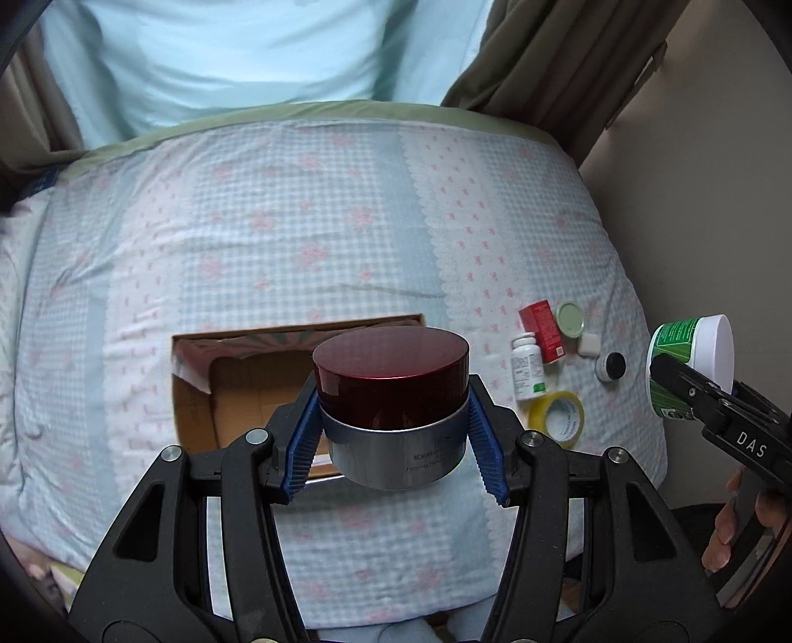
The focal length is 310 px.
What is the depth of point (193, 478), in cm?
6.1
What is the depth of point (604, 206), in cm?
77.9
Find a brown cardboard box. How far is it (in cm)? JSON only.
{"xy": [246, 389], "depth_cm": 38.0}
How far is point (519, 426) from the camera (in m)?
0.084
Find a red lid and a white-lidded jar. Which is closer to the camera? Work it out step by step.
Red lid: at (383, 378), depth ≈ 8.5 cm
White-lidded jar: at (526, 353), depth ≈ 44.2 cm
Depths: 8.5 < 44.2
Answer: red lid
